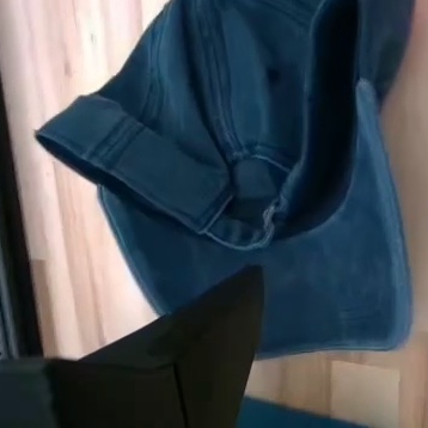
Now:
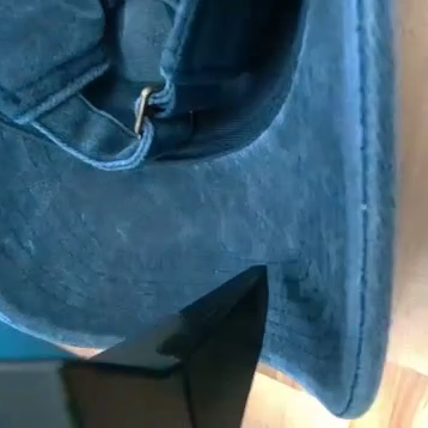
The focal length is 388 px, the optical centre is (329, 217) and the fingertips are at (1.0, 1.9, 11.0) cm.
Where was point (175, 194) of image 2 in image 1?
[280, 257]
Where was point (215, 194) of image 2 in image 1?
[304, 253]
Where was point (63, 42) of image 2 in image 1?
[215, 188]
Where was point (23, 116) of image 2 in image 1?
[202, 230]
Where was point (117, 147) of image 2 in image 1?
[249, 237]
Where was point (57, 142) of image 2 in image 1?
[218, 240]
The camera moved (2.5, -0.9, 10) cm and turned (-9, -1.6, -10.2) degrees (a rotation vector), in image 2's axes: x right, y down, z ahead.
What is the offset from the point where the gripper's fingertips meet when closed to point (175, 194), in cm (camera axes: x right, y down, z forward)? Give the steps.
Same point in image 1: (280, 257)
Lens distortion: small
Corrected for the turn = (280, 257) rotated by (9, 1.6, 10.2) degrees = (290, 188)
Disparity in x = 290 - 175 = 115 px
Pixels from centre = 290 - 329 = -39 px
Depth = (focal length · move right - pixels from centre · move ahead) / disparity = (388 · 2.5 - (-39) · 10) / 115 = (970 - (-390)) / 115 = 1360 / 115 = 11.8 cm
Right of the camera = (x - centre x) · depth / focal length = (175 - 329) · 11.8 / 388 = -4.7 cm
Down from the camera = (y - centre y) · depth / focal length = (194 - 217) · 11.8 / 388 = -0.7 cm
From the fingertips = (right, down, depth) - fingertips = (-4.7, -0.7, 11.8) - (1.0, 1.9, 11.0) = (-5.7, -2.6, 0.8) cm
If I closed now, would that point be between the fingertips? no
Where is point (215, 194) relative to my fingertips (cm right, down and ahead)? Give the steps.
Same point in image 1: (304, 253)
Lens distortion: small
Corrected for the turn = (304, 253) rotated by (9, 1.6, 10.2) degrees = (314, 188)
Disparity in x = 314 - 215 = 99 px
Pixels from centre = 314 - 329 = -15 px
Depth = (focal length · move right - pixels from centre · move ahead) / disparity = (388 · 2.5 - (-15) · 10) / 99 = (970 - (-150)) / 99 = 1120 / 99 = 11.3 cm
Right of the camera = (x - centre x) · depth / focal length = (215 - 329) · 11.3 / 388 = -3.3 cm
Down from the camera = (y - centre y) · depth / focal length = (194 - 217) · 11.3 / 388 = -0.7 cm
From the fingertips = (right, down, depth) - fingertips = (-3.3, -0.7, 11.3) - (1.0, 1.9, 11.0) = (-4.3, -2.6, 0.3) cm
If I closed now, would that point be between the fingertips? no
